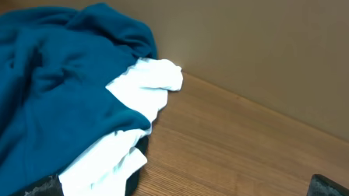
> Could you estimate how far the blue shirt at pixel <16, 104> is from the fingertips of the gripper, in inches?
My estimate: 10.5 inches.
